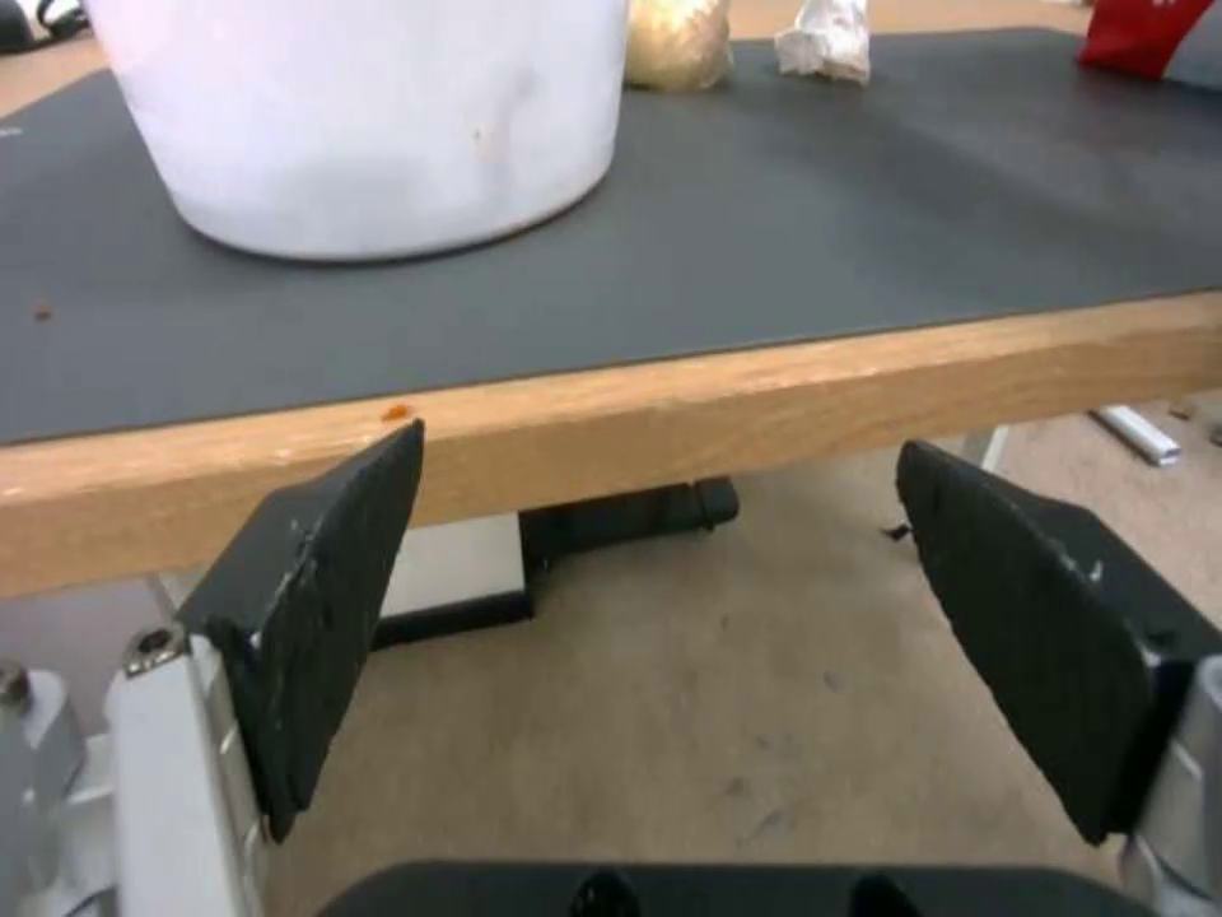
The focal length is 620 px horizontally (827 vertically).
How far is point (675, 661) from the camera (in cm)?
105.2
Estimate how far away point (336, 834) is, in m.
0.874
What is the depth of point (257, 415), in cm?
16.1
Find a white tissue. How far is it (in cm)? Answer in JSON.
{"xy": [825, 42], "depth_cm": 38.6}
